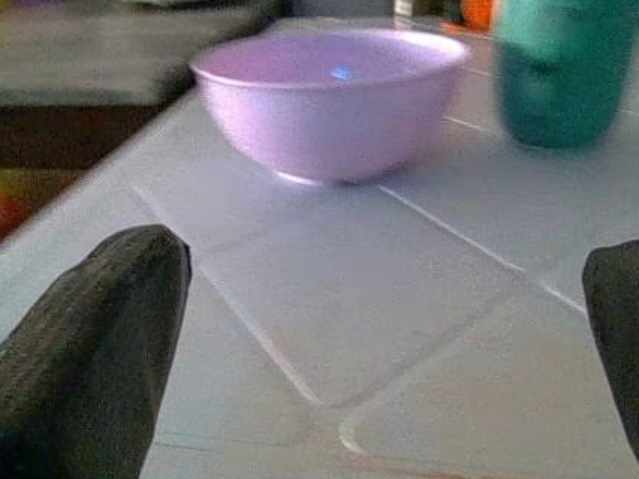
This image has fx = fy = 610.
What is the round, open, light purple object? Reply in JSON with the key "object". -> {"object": "bowl"}
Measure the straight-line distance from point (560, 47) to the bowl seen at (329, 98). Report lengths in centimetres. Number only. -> 13.1
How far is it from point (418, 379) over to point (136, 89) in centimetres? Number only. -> 41.8
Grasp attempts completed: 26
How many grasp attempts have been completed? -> 26 grasp attempts
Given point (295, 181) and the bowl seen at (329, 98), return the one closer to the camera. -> bowl seen at (329, 98)
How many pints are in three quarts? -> 6 pints
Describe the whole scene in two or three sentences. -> A pale tiled surface fills most of the view, with a light purple bowl and a teal object with a rounded base standing on it. Two dark gripper fingers reach in from the left and right edges. The background is blurry, with a grey surface at the upper left and a bit of orange near the top right.
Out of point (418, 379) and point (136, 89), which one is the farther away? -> point (136, 89)
